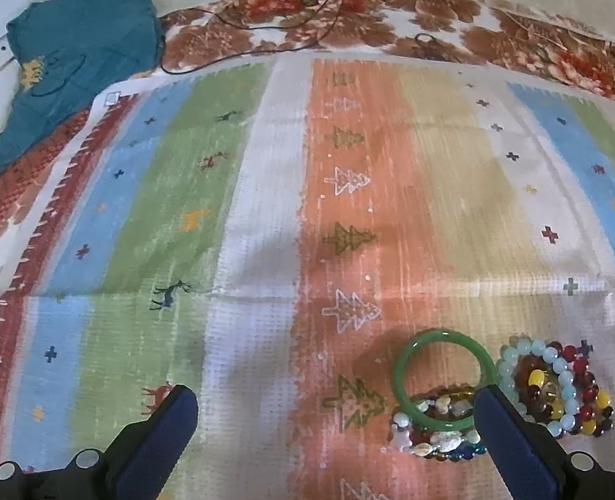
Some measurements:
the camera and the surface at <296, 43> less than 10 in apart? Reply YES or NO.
NO
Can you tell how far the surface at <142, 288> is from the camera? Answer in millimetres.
263 mm
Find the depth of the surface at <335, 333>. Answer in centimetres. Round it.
23 cm
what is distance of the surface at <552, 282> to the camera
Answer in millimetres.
232 mm
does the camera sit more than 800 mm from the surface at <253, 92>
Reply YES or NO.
NO
